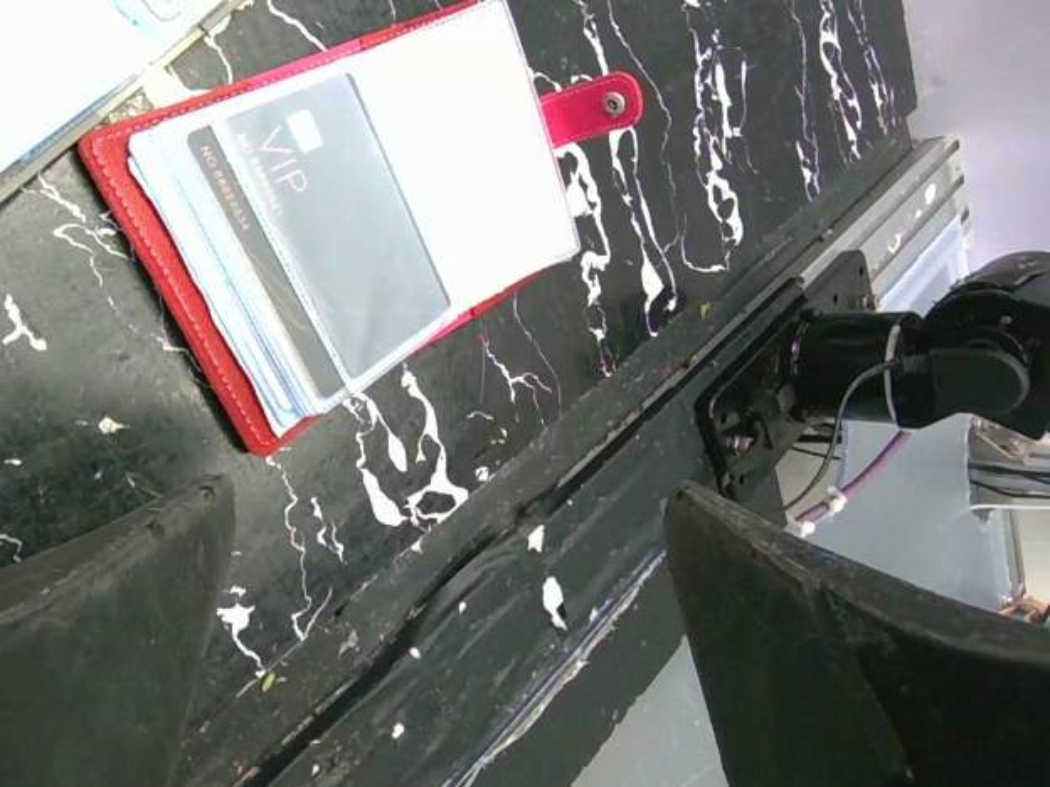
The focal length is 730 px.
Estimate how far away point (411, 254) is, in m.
0.249
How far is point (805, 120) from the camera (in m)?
0.438
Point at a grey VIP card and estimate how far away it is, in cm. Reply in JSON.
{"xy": [310, 160], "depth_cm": 22.2}
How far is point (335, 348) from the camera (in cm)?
22.9
